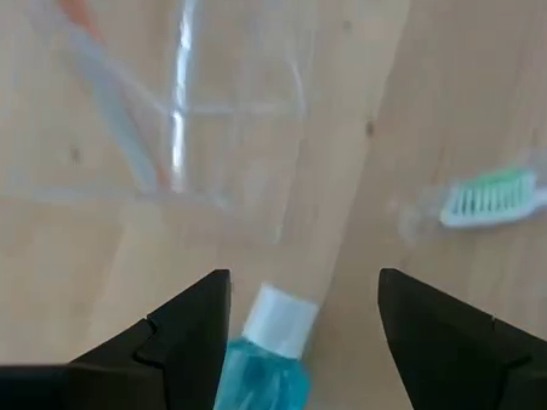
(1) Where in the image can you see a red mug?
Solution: The camera can't see the red mug from here.
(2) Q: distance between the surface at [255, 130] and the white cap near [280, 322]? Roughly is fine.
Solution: Looks like 0.08m.
